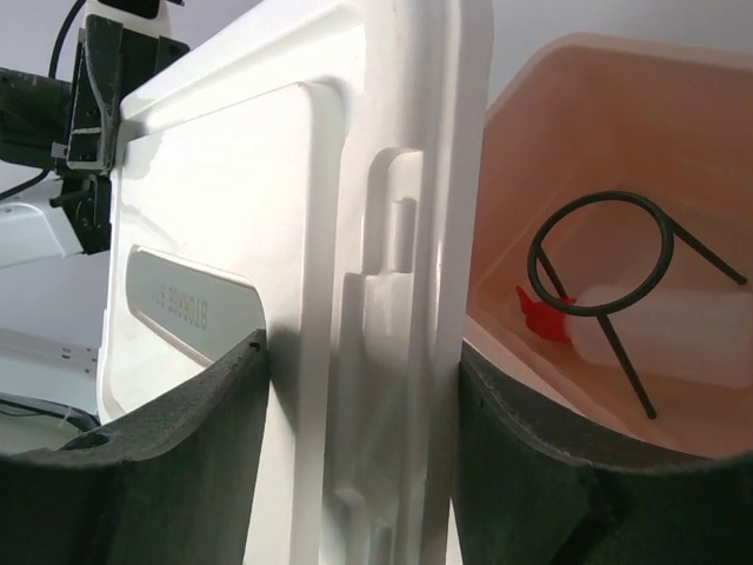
To slide the bottle seen at (688,330) away from the red nozzle seen at (546,320), which way do I push it, left or right, from the camera's view?
(a) left (b) right
(b) right
If the image were wrongly displayed as its mirror image, which way would one look from the red nozzle seen at (546,320) to find the bottle seen at (688,330), left or right?
(a) left (b) right
(a) left
